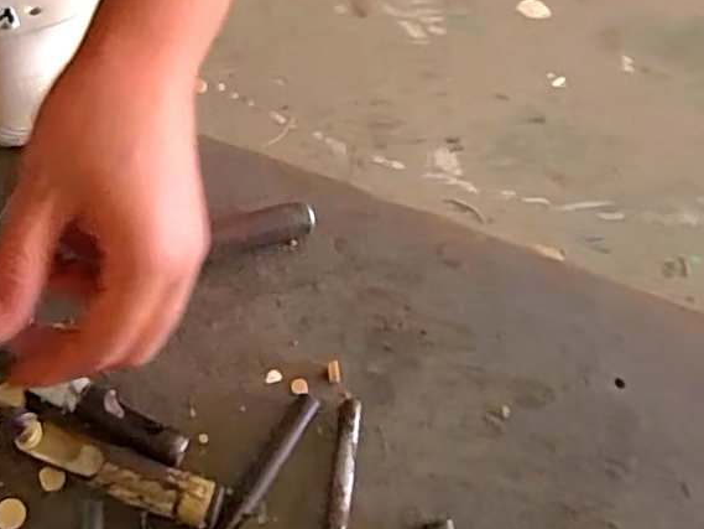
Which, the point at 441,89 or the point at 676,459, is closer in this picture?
the point at 676,459

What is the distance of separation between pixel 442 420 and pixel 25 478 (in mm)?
177

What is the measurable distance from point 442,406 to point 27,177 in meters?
0.20

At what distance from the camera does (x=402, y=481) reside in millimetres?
328

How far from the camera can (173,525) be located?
0.962 feet

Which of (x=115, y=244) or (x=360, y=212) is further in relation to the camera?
(x=360, y=212)

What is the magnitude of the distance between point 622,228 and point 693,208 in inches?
1.85

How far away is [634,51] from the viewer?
20.08 inches

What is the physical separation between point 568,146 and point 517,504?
0.21 m

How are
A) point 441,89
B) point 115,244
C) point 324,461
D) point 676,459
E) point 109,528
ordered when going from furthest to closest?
point 441,89, point 676,459, point 324,461, point 109,528, point 115,244

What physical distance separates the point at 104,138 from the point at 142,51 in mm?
33

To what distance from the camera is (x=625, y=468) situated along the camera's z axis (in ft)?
1.17

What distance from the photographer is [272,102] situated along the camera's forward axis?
0.42 m

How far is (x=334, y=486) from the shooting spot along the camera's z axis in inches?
12.40

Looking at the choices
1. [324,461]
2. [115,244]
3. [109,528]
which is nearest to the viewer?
[115,244]

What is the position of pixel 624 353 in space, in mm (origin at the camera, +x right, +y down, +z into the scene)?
(118, 38, 385)

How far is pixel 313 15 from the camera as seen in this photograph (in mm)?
462

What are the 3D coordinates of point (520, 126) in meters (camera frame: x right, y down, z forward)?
(0.093, -0.083, 0.459)

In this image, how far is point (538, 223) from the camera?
0.42m

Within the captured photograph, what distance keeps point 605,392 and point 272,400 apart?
0.493 feet

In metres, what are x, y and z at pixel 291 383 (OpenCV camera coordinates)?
(-0.030, 0.051, 0.334)

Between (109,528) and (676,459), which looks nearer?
(109,528)

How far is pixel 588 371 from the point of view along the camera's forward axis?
37.7cm
